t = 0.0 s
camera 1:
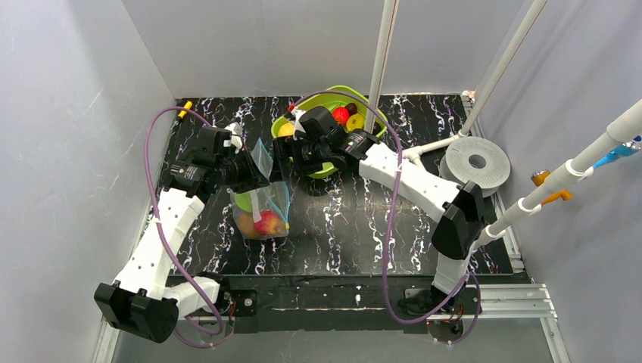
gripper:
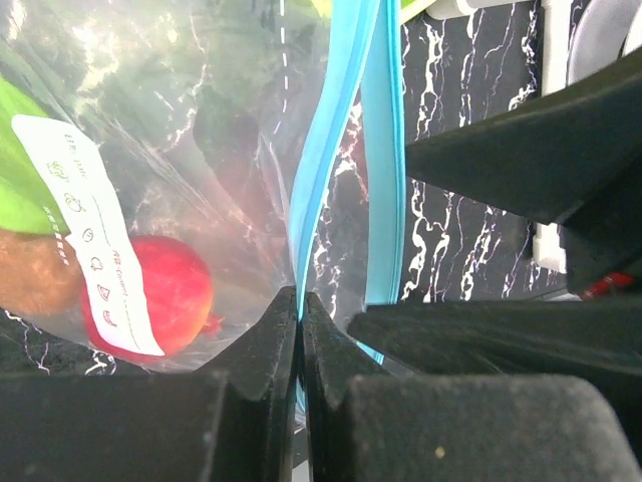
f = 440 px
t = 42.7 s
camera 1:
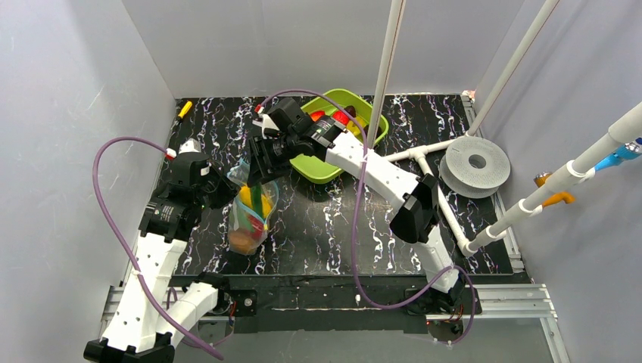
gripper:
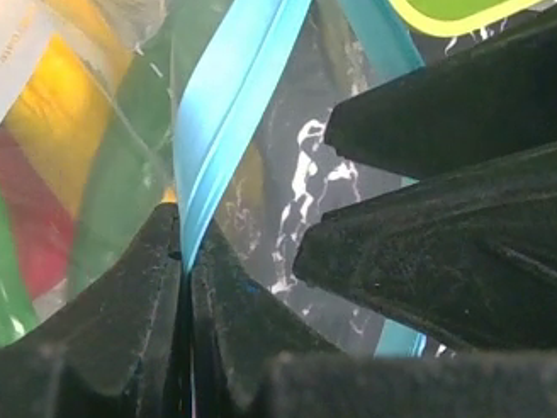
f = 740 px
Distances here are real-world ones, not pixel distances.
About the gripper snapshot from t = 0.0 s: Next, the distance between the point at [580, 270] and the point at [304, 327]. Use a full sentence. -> The real-world distance between the point at [580, 270] and the point at [304, 327] is approximately 12.4 centimetres.
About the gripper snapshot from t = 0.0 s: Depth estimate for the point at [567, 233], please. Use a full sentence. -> The range from the camera to the point at [567, 233] is 19.1 centimetres.
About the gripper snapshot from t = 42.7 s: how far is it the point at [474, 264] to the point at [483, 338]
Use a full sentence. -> The segment joining the point at [474, 264] and the point at [483, 338] has a length of 1.7 centimetres.
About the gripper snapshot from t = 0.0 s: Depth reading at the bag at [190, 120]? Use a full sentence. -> Measured from the camera, the bag at [190, 120] is 31.5 centimetres away.
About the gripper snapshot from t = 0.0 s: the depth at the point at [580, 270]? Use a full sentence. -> The range from the camera to the point at [580, 270] is 17.2 centimetres.
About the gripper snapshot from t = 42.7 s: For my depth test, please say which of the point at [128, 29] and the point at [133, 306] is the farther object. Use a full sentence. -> Of the point at [128, 29] and the point at [133, 306], the one farther from the camera is the point at [128, 29].
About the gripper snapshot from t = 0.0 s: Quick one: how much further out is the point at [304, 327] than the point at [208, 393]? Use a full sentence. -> Compared with the point at [208, 393], the point at [304, 327] is farther from the lens by 7.4 centimetres.
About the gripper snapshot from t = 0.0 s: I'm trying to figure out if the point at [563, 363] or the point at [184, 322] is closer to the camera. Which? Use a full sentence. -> Of the point at [563, 363] and the point at [184, 322], the shallower in depth is the point at [563, 363].
